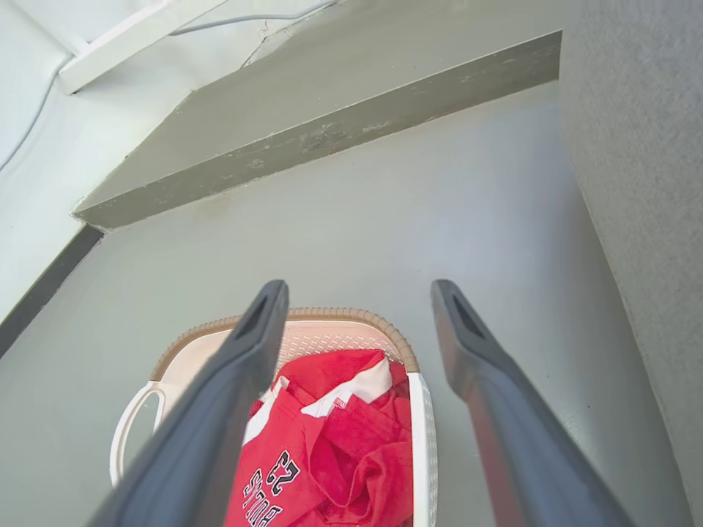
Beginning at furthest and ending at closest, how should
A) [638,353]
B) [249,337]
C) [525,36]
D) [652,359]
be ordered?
[525,36] → [638,353] → [652,359] → [249,337]

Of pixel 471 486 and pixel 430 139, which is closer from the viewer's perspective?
pixel 471 486

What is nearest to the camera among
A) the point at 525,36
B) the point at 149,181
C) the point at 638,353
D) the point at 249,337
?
the point at 249,337

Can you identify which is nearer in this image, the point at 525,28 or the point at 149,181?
the point at 525,28

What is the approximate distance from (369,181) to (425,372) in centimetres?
29.1

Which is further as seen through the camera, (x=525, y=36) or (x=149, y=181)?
(x=149, y=181)

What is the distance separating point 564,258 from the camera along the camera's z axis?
381 millimetres

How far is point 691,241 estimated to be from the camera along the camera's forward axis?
0.151 meters

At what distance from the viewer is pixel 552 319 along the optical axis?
0.361 m

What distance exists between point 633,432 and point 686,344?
0.601 feet

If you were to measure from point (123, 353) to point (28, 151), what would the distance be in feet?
1.371

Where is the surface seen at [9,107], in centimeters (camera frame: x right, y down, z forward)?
(-59.2, -27.0, 57.9)

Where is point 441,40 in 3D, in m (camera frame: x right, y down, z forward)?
(0.128, -0.318, 0.504)

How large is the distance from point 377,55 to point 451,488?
1.895 feet

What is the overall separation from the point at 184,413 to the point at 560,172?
0.473 m

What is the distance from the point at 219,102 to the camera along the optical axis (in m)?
0.690

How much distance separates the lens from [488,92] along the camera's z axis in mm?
496

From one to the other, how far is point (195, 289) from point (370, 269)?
1.030 feet

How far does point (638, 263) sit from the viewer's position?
20.4 centimetres

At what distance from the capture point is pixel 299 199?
58.2cm

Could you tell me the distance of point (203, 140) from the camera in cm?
65.0

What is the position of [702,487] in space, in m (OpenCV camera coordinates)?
(0.173, 0.110, 0.167)

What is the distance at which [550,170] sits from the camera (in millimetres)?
430
